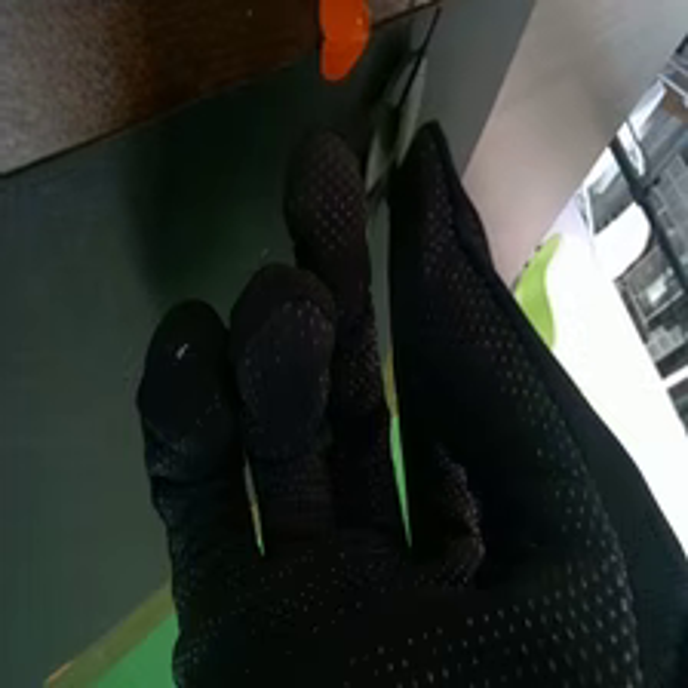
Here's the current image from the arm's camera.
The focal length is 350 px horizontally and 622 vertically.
Q: How far into the scene is the spot at [324, 66], counting from the camera?
A: The depth is 9.4 cm.
Q: What is the Euclidean distance between the spot at [188, 158] and the spot at [185, 250]?
A: My estimate is 2.1 cm.
Q: In terms of depth, which comes first from the camera: the spot at [492, 87] or the spot at [170, 182]?
A: The spot at [170, 182] is closer to the camera.
Q: Please tell me the depth of the spot at [81, 121] as seen from the camera.
A: About 7.0 cm from the camera.
